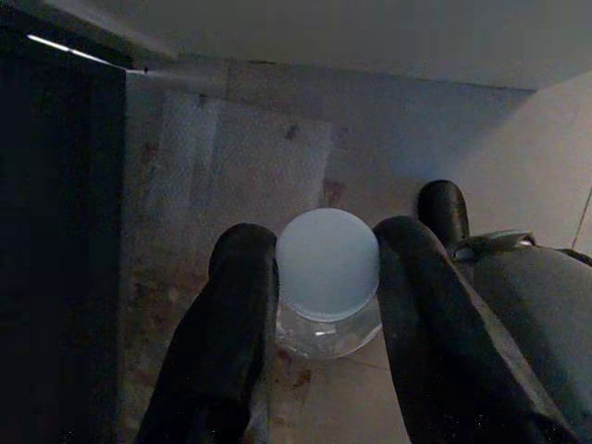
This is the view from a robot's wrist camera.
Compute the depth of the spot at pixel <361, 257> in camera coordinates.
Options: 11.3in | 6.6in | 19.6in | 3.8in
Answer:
3.8in
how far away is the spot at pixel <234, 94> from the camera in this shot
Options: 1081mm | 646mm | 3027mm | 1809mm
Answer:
646mm
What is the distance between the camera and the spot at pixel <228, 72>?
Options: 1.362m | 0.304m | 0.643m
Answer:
0.643m
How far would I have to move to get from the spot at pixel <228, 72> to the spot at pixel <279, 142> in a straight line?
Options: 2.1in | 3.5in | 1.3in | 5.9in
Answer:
5.9in
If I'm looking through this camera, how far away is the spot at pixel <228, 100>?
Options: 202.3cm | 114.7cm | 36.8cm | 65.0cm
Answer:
65.0cm
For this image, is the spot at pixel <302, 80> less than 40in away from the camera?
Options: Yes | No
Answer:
Yes
